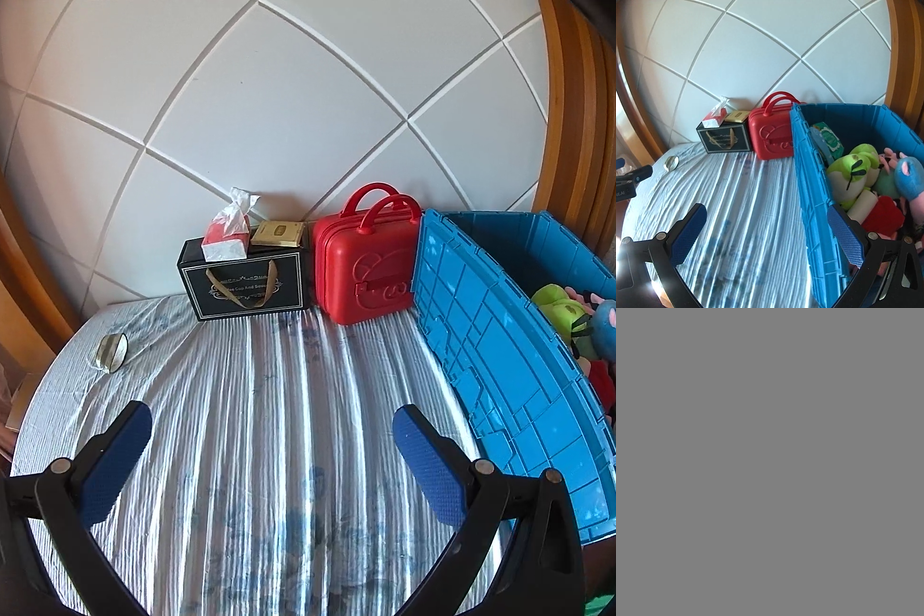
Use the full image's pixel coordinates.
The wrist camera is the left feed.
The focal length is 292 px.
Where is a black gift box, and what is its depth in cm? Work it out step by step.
Pixel: (243, 283)
Edges: (182, 282), (303, 270)
Apparent size = sqrt((303 - 182)^2 + (282 - 270)^2) = 122 px
Physical size ≈ 27.7 cm
Depth = focal length * physical size / apparent size = 292 * 27.7 / 122 = 66.3 cm
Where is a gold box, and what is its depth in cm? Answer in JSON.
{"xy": [277, 234], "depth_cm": 62.4}
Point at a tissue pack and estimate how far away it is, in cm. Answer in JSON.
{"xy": [225, 234], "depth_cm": 56.4}
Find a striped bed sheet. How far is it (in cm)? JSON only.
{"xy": [269, 403], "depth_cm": 55.4}
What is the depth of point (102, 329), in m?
0.775
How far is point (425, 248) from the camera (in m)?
0.464
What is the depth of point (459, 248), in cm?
36.6
